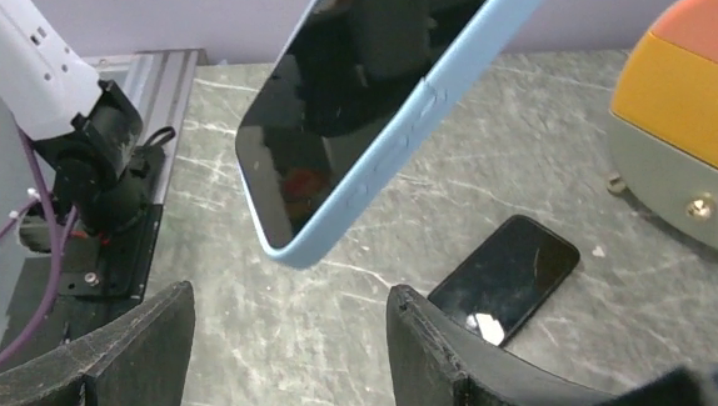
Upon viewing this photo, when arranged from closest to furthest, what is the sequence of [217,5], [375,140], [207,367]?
[375,140] < [207,367] < [217,5]

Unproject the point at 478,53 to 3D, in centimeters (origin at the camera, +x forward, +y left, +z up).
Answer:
(12.8, -2.7, 3.4)

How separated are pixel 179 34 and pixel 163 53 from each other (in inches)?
1.52

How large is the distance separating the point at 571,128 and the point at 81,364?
0.646 m

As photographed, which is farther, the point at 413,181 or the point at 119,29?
the point at 119,29

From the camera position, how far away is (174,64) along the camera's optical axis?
726mm

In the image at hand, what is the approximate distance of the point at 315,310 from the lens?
1.604 ft

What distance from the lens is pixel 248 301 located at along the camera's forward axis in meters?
0.492

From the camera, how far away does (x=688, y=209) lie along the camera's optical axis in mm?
503

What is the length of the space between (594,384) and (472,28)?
41.1 cm

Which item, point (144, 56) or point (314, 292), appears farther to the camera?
point (144, 56)

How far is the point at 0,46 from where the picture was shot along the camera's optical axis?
36.9 cm

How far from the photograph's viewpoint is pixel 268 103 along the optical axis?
0.191m

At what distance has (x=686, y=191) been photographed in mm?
506

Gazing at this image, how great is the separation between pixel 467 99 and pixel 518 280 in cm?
26.9

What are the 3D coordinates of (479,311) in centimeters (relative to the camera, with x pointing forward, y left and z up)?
(48.0, -10.4, -9.5)

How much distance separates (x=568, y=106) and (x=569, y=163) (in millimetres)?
96

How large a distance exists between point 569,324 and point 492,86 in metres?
0.332

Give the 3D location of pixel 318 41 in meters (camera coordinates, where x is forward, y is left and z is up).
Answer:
(0.175, 0.013, 0.051)

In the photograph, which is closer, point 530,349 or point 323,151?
point 323,151

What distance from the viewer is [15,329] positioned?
461 mm

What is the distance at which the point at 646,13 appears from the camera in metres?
0.739

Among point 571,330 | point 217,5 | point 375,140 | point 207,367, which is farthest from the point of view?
point 217,5
